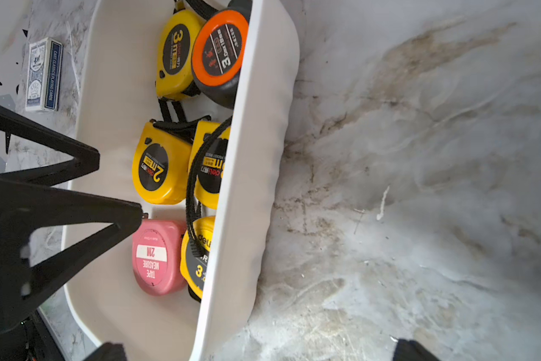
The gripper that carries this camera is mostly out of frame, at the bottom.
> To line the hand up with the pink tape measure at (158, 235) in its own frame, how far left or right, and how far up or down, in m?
0.083 m left and 0.042 m down
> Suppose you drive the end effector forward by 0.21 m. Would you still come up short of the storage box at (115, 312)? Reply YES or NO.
NO
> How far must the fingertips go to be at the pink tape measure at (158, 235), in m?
roughly 0.156 m
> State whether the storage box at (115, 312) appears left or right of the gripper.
left
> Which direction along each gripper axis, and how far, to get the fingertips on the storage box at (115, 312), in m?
0.111 m left, 0.083 m down and 0.092 m forward
